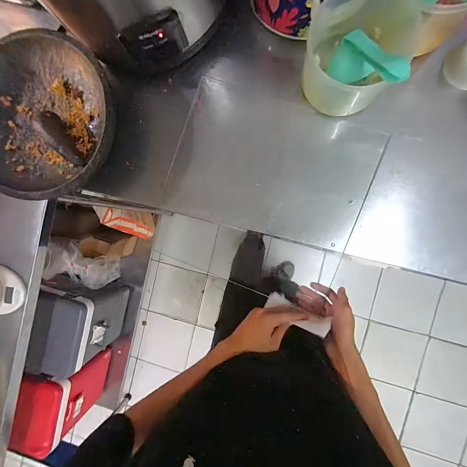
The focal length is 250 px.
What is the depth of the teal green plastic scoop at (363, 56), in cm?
41.5
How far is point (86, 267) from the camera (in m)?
0.964
